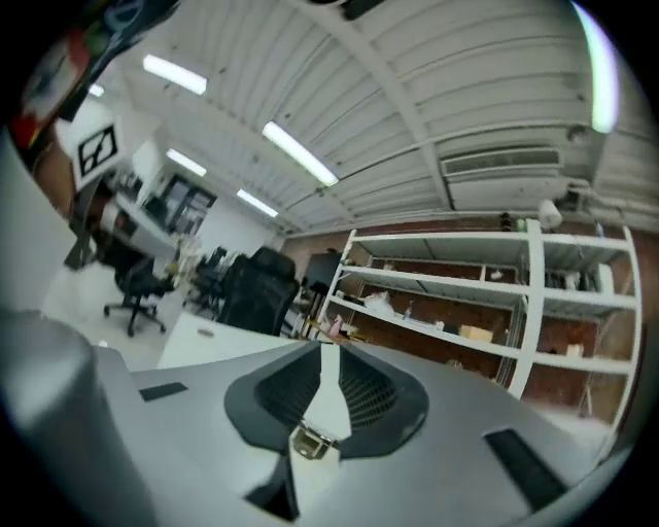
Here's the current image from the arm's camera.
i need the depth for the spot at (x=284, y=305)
1.12 meters

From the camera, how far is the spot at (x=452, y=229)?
1.74 meters

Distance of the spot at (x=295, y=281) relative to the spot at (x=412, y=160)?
2.01 meters

